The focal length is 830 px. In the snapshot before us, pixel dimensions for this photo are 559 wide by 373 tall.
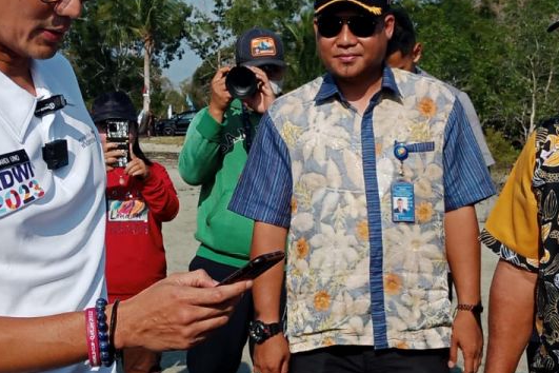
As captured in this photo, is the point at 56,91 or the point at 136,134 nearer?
the point at 56,91

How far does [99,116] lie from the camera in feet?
16.0

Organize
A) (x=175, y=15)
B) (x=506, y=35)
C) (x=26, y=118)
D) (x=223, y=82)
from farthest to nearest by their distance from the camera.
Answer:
(x=175, y=15)
(x=506, y=35)
(x=223, y=82)
(x=26, y=118)

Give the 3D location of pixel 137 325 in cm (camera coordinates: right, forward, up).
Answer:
(-29, 173, -28)

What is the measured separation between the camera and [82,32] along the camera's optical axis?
42.8 metres

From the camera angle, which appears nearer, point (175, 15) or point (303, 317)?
point (303, 317)

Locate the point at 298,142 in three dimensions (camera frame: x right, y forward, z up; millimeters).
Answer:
(76, 3341, 179)

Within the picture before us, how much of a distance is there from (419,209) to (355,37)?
0.73 metres

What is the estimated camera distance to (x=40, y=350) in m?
1.68

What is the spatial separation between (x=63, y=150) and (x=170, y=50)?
49.1m

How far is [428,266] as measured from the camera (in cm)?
324

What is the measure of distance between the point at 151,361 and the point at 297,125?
202cm

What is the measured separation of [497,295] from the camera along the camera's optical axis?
2.79m

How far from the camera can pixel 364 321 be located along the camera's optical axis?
3.19 metres

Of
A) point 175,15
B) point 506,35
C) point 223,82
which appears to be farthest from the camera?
point 175,15

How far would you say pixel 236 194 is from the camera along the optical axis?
3.46 metres

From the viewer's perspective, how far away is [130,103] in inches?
194

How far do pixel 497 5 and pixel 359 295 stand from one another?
47.7 metres

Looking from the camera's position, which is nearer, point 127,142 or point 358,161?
point 358,161

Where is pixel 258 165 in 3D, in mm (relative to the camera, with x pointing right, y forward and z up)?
(-88, 3448, 88)

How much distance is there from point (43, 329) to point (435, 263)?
74.8 inches

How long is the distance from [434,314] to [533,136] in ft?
2.67

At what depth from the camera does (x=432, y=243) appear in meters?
3.26
